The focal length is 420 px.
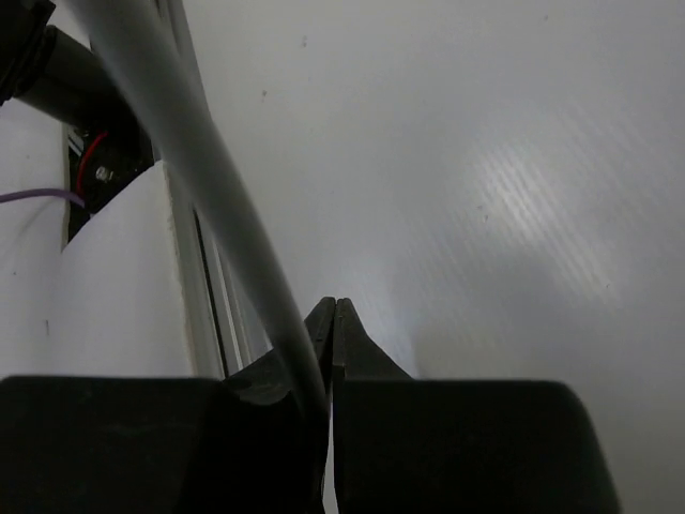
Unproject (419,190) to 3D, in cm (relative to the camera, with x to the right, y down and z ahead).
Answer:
(3.0, -2.9, 18.8)

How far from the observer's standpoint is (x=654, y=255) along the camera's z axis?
13.6 centimetres

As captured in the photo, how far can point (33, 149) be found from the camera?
0.435 m

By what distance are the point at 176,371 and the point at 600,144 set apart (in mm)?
226

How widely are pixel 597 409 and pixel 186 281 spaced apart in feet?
0.703

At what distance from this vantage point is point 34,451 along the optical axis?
0.099 ft

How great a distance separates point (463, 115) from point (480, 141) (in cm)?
1.7

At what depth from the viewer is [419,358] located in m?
0.165

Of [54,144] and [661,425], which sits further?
[54,144]

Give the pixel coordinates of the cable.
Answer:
[214, 182]

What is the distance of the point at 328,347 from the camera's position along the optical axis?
99 mm

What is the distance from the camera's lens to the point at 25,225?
391 millimetres

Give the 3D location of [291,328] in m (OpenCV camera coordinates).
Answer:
(-0.011, 0.013, 0.075)

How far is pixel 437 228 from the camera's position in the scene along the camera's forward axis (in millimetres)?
178

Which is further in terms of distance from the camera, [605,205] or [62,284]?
[62,284]

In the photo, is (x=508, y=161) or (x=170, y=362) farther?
(x=170, y=362)

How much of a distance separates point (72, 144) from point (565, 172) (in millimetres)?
422

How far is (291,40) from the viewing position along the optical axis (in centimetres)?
27.0
